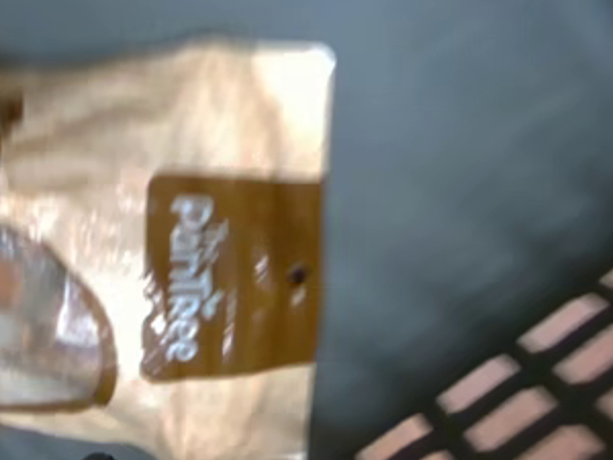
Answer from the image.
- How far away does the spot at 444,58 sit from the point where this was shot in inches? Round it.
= 9
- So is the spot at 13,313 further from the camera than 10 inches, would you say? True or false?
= False.
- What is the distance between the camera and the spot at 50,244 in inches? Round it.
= 8
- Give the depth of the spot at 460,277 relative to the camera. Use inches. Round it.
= 10
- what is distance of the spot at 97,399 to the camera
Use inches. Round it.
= 9
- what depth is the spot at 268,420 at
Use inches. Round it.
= 10
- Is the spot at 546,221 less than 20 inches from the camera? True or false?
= True.
